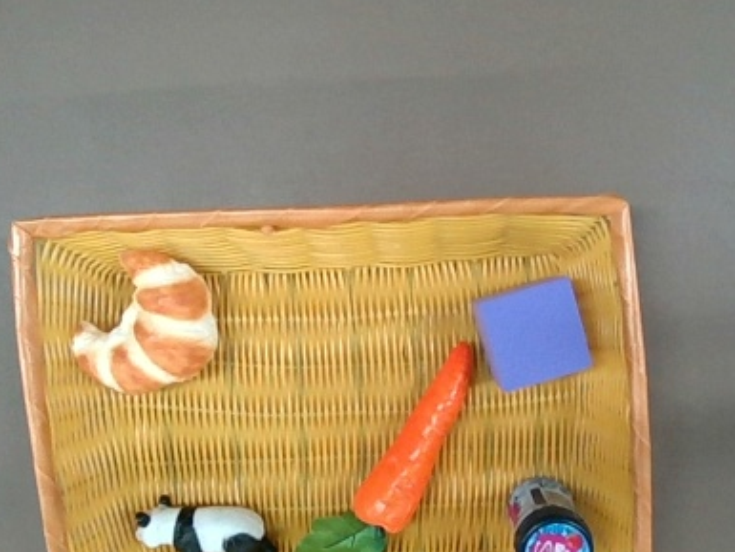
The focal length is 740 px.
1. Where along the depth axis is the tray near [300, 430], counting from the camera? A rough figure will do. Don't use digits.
Fifty-four centimetres.
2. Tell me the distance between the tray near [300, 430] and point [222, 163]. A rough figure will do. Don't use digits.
Twenty centimetres.
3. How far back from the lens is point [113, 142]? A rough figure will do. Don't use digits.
Fifty-five centimetres.
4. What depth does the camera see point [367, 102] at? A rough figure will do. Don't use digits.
Fifty-four centimetres.
